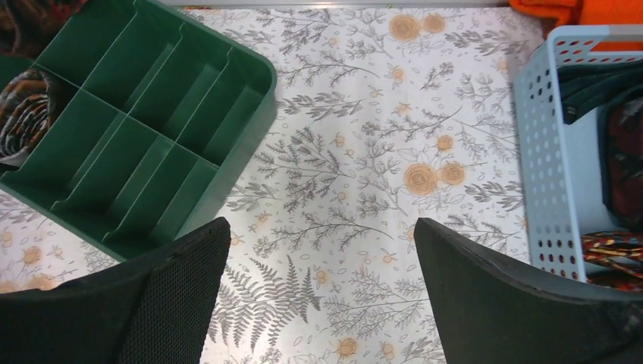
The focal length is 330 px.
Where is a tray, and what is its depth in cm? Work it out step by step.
Position in the image: (235, 152)
Endpoints: (70, 230), (196, 21)
Size in the image = sqrt((196 - 70)^2 + (230 - 21)^2) = 244 px
Real size: about 23.1 cm
Depth = focal length * real size / size in the image = 330 * 23.1 / 244 = 31.2 cm
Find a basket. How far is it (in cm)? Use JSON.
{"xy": [542, 189], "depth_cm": 35.5}
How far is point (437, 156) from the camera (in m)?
0.399
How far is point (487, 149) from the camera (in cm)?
40.1
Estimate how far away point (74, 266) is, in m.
0.372
